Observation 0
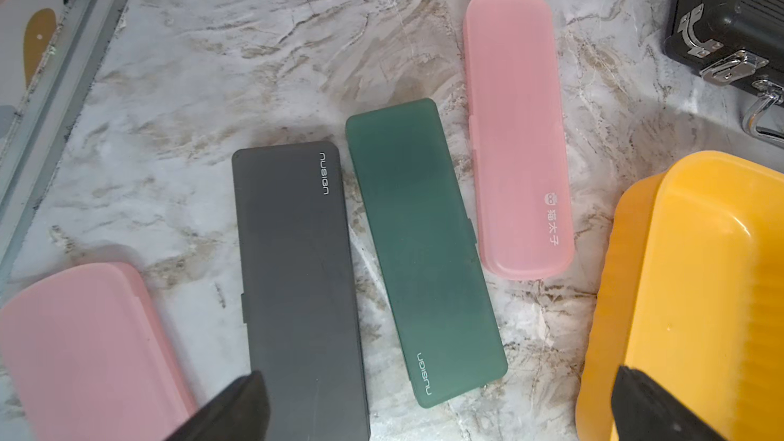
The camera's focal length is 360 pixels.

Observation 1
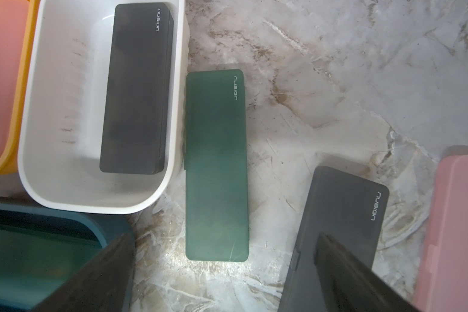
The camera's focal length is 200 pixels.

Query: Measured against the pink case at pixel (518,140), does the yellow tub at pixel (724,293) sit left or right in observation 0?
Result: right
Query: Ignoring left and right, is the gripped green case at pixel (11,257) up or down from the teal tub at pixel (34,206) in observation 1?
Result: down
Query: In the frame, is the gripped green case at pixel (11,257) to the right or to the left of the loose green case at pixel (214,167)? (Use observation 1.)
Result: left
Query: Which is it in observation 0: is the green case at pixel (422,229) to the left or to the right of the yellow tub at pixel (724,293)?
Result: left
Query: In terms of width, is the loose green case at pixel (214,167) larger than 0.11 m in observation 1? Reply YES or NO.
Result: NO
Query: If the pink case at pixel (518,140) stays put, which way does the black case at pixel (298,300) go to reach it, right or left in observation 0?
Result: right
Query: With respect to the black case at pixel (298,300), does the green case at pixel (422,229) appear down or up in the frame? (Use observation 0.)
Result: up
